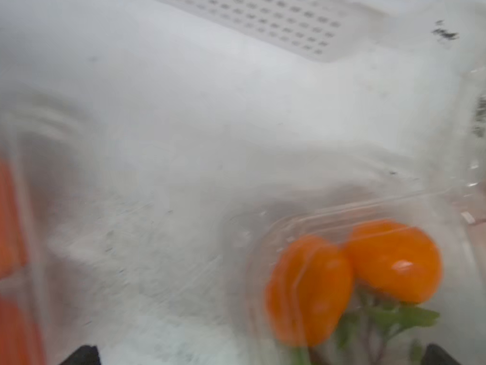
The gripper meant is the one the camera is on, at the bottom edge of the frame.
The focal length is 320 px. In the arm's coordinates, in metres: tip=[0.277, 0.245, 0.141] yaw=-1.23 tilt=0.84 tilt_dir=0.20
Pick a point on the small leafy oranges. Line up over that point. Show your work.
Small leafy oranges: at (392, 261)
Going straight down, the gripper lands at: (230, 332)
Error right in the picture ~ 0.095 m
Error up in the picture ~ 0.040 m
Picture right, in the arm's axes = (cos(yaw), sin(yaw)) = (cos(-1.23), sin(-1.23)) = (0.334, -0.942)
Picture up, in the arm's axes = (-sin(yaw), cos(yaw)) = (0.942, 0.334)
Move = error right * picture right + error up * picture up = 0.095 * (0.334, -0.942) + 0.040 * (0.942, 0.334) = (0.069, -0.076) m
New position = tip + move = (0.277, 0.245) + (0.069, -0.076) = (0.346, 0.169) m
Distance to move = sqrt(0.069**2 + (-0.076)**2) = 0.103 m
Already lined up (within 0.02 m)? 0.103 >= 0.02, so no
